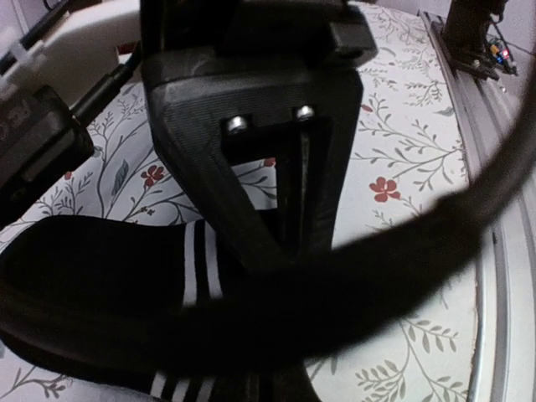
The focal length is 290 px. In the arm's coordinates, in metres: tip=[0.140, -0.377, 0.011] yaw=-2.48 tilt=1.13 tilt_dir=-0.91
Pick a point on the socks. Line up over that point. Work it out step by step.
Socks: pixel (93, 286)
Where the gripper would land: (266, 345)
Offset right in the image ≈ -0.076 m
Offset up in the image ≈ 0.018 m
Image right, in the arm's axes = (cos(yaw), sin(yaw)) = (cos(-2.48), sin(-2.48)) = (-0.789, -0.614)
Image up, in the arm's axes = (-sin(yaw), cos(yaw)) = (0.614, -0.789)
Move = offset right × image right + offset up × image up = -0.076 × (-0.789, -0.614) + 0.018 × (0.614, -0.789) = (0.071, 0.032) m
Goal = tip + move = (0.140, -0.377) + (0.071, 0.032) = (0.211, -0.345) m
Distance to move = √(0.071² + 0.032²) = 0.078 m
Lined up before the move (within 0.02 m)? 0.078 ≥ 0.02, so no
